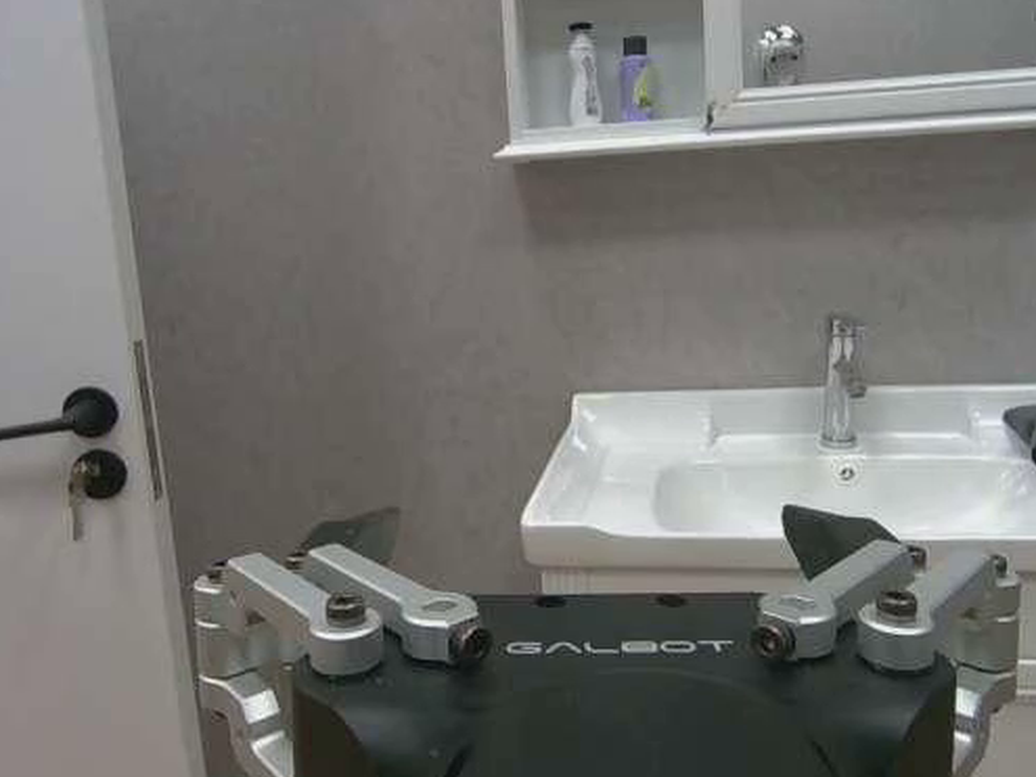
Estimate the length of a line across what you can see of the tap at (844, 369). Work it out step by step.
Actual size ~ 19.1 cm
Edges: (841, 449), (847, 317)
Size in the image = sqrt((847 - 841)**2 + (449 - 317)**2) = 132 px
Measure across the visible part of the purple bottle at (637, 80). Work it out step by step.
Actual size ~ 11.7 cm
Edges: (637, 36), (637, 120)
Size in the image = 120 - 36 = 84 px
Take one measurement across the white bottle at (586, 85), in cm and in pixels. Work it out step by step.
Actual size ~ 14.5 cm
Edges: (586, 21), (586, 124)
Size in the image = 124 - 21 = 103 px
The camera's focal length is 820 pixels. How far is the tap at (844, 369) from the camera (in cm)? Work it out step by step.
Distance from the camera = focal length * actual size / size in the image = 820 * 19.1 / 132 = 118.7 cm
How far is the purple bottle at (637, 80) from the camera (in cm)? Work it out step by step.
Distance from the camera = focal length * actual size / size in the image = 820 * 11.7 / 84 = 114.2 cm
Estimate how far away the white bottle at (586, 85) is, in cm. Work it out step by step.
Distance from the camera = focal length * actual size / size in the image = 820 * 14.5 / 103 = 115.4 cm
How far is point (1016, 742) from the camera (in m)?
0.81
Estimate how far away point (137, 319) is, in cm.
78.5
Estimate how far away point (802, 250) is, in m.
1.20
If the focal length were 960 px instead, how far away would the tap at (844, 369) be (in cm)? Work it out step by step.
Distance from the camera = focal length * actual size / size in the image = 960 * 19.1 / 132 = 138.9 cm
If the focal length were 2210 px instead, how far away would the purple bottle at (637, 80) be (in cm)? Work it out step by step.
Distance from the camera = focal length * actual size / size in the image = 2210 * 11.7 / 84 = 307.8 cm
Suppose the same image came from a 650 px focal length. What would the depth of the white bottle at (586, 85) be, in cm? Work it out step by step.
Distance from the camera = focal length * actual size / size in the image = 650 * 14.5 / 103 = 91.5 cm
